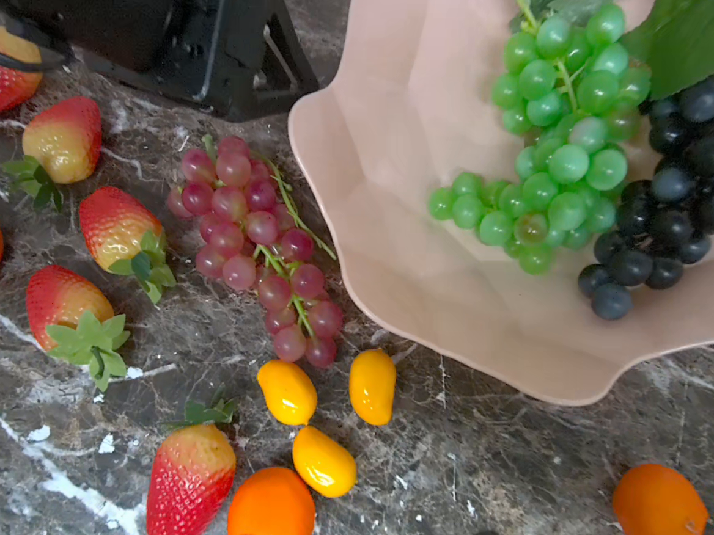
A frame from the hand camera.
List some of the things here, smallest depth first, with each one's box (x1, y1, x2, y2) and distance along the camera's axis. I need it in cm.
1. small yellow fruit: [293, 426, 357, 498]; 21.3 cm
2. red strawberry: [26, 265, 129, 391]; 21.8 cm
3. small yellow fruit: [257, 360, 317, 426]; 22.2 cm
4. small yellow fruit: [349, 349, 397, 426]; 22.5 cm
5. red grape bunch: [167, 136, 344, 368]; 22.7 cm
6. green leaf: [131, 252, 152, 282]; 22.8 cm
7. red strawberry: [79, 187, 175, 303]; 22.9 cm

